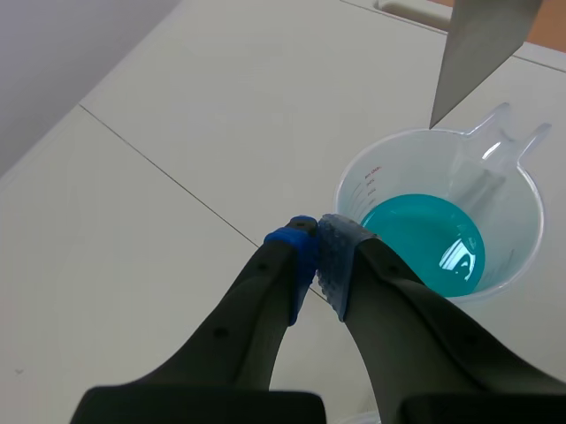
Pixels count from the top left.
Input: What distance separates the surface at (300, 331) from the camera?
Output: 9.7 inches
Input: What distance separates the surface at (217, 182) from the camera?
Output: 12.5 inches
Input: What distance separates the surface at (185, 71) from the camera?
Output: 15.2 inches
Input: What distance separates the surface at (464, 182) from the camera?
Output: 8.3 inches
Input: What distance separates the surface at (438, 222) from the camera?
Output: 9.0 inches
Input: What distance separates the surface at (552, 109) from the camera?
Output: 10.6 inches
